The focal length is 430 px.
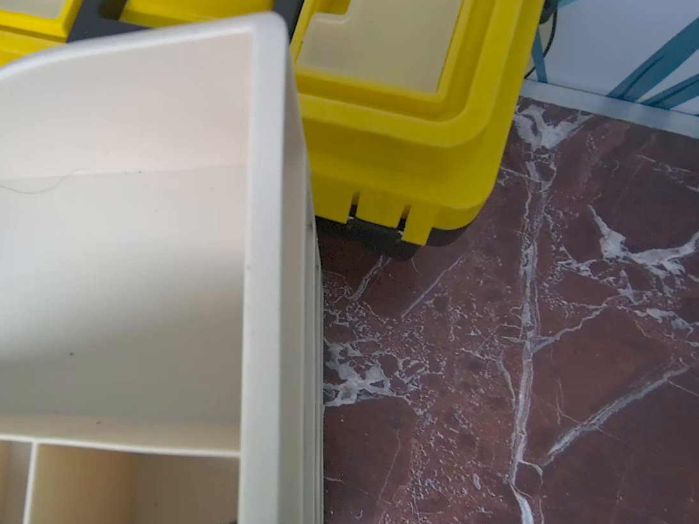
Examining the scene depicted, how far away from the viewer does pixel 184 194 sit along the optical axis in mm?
148

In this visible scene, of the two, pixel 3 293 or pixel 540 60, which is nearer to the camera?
pixel 3 293

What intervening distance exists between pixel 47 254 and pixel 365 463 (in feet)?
0.931

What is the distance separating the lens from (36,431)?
103mm

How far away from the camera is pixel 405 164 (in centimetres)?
22.6

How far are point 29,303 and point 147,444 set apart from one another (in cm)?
8.2

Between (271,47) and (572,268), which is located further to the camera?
(572,268)

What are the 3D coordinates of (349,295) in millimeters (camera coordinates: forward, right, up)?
(379, -4, -27)

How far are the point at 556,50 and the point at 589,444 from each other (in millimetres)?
296

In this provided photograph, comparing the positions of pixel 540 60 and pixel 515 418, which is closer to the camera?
pixel 515 418

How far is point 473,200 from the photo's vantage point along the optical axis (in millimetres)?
234

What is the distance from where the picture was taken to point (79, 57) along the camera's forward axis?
0.347 feet

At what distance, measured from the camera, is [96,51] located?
10.6 cm

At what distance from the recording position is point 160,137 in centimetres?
13.5

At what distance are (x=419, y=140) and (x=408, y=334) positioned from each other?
0.192 metres

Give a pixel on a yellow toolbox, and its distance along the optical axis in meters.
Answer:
(378, 55), 0.227 meters

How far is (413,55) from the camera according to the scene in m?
0.227

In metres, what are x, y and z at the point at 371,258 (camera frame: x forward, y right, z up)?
(0.388, 0.015, 0.002)
